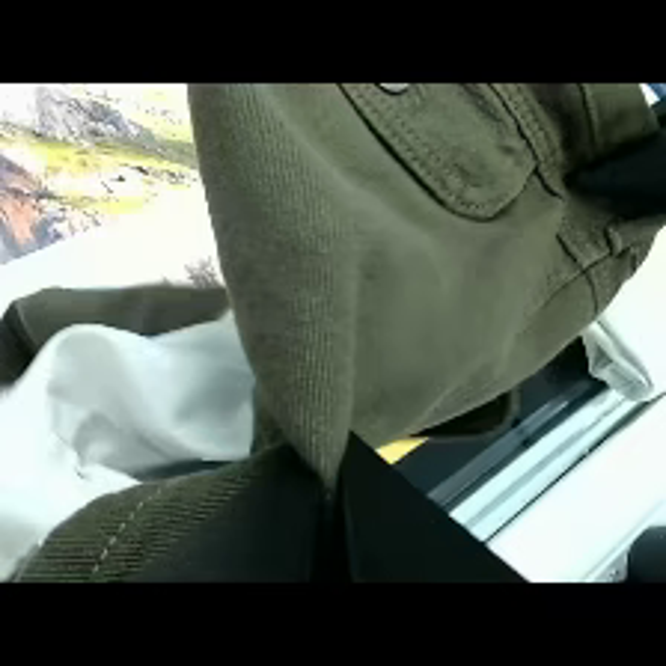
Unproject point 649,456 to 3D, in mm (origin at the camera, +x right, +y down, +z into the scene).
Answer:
(336, 110, 706)

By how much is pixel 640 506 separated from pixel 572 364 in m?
0.150

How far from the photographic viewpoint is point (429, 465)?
2.045ft

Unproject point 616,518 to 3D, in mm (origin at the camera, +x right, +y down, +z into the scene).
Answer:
(289, 164, 672)

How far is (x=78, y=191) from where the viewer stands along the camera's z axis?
0.580 metres

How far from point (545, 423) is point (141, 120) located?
460mm

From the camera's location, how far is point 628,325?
702 mm

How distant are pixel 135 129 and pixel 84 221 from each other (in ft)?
0.325

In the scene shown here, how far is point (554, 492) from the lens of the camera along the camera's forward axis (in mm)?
658

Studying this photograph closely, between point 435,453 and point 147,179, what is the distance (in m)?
0.342

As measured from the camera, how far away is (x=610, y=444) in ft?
2.280

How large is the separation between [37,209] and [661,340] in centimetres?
59.3

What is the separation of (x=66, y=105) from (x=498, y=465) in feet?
1.601

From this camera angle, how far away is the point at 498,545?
2.038 ft

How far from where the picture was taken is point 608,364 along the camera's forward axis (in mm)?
712

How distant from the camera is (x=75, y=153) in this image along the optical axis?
1.932 ft

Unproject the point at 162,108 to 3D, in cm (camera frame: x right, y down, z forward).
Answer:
(-13.0, -20.8, 62.7)

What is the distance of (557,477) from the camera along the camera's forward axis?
664 millimetres
